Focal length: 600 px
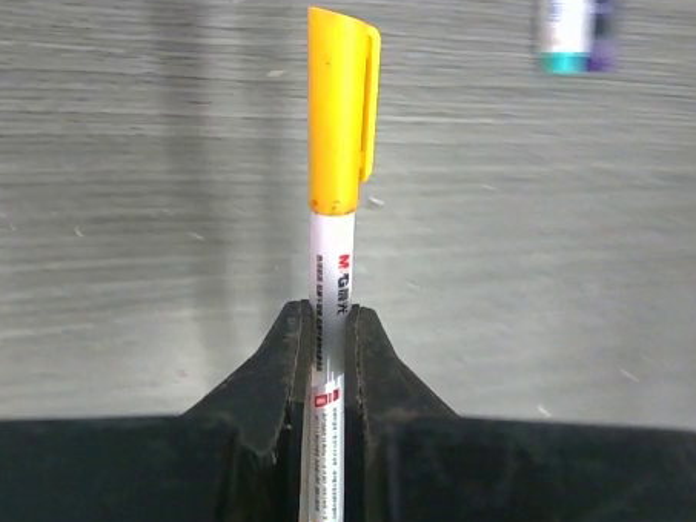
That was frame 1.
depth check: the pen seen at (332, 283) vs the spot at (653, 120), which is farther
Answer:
the spot at (653, 120)
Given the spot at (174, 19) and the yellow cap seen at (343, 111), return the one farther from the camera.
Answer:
the spot at (174, 19)
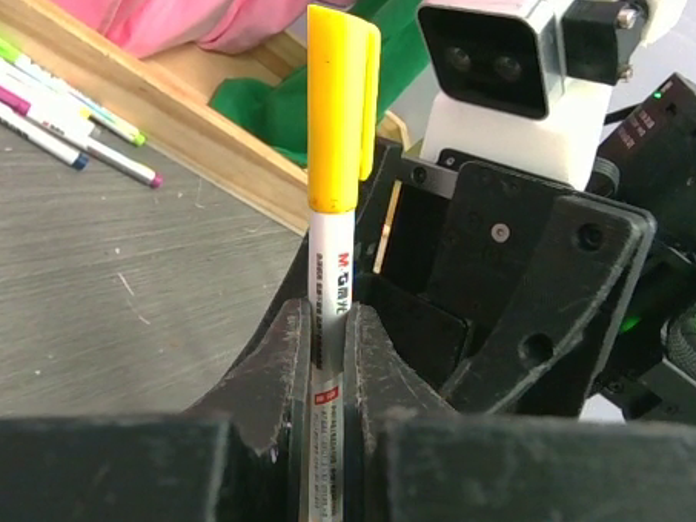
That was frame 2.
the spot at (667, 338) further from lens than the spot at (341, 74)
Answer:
yes
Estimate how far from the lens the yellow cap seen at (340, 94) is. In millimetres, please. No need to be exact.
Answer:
117mm
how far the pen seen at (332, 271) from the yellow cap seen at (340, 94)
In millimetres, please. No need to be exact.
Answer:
38mm
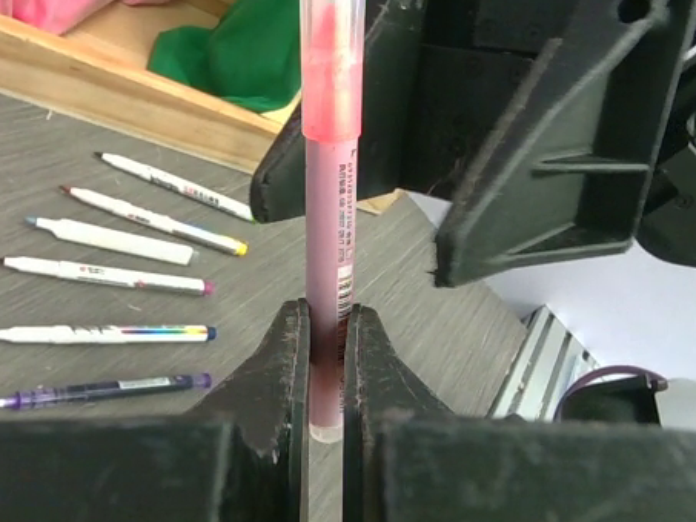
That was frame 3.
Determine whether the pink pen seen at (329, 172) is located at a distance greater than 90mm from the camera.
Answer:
yes
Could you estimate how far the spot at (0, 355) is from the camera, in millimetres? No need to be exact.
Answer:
304mm
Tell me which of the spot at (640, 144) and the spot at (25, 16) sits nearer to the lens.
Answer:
the spot at (640, 144)
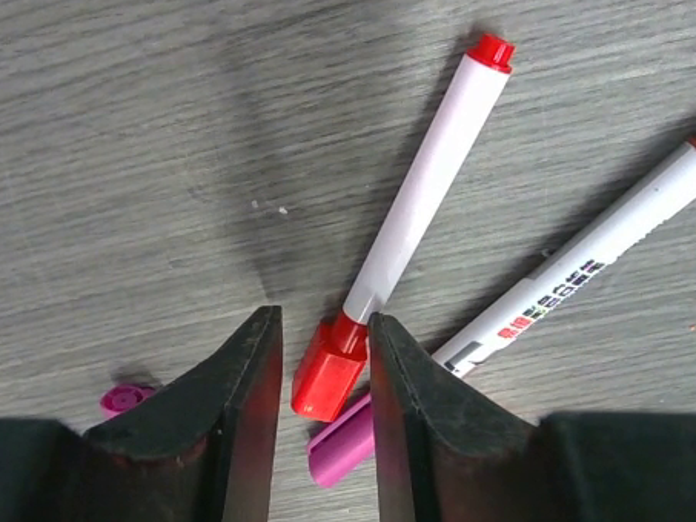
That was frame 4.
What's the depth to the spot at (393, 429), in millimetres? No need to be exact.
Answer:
93mm
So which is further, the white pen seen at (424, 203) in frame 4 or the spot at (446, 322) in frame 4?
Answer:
the spot at (446, 322) in frame 4
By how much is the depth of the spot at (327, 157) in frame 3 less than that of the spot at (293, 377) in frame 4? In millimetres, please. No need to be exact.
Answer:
50mm
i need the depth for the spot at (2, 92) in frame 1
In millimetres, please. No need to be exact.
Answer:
164mm
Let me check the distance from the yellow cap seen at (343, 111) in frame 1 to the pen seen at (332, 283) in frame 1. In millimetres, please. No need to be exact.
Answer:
37mm
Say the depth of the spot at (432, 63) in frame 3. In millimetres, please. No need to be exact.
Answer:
193mm
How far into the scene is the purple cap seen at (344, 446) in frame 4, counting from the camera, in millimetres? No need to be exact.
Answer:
174mm
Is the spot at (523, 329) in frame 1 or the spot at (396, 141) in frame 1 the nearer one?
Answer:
the spot at (396, 141) in frame 1
